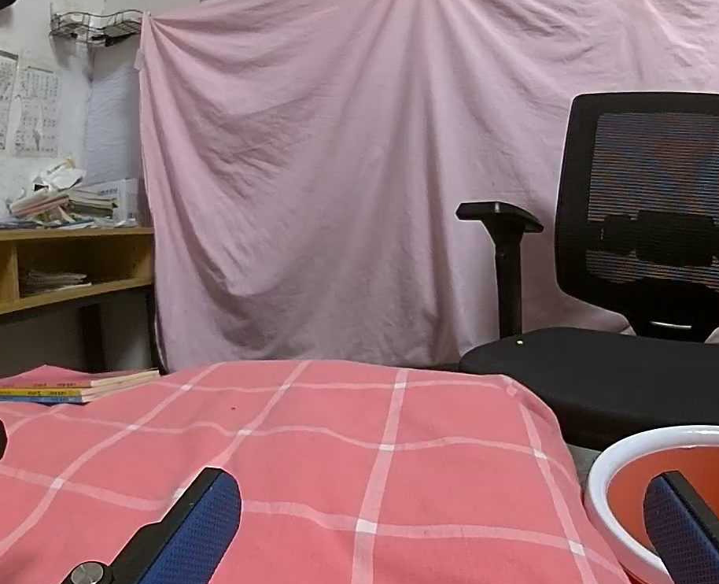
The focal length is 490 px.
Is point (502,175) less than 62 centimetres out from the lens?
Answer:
No
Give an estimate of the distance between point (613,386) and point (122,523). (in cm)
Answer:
51.7 centimetres
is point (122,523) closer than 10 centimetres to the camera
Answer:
No
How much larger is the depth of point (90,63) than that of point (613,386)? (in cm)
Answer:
82.7 centimetres
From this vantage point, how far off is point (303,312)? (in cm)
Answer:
124.0 centimetres
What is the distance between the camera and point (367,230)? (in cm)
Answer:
119.3 centimetres
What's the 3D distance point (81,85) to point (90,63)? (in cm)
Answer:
9.3 centimetres
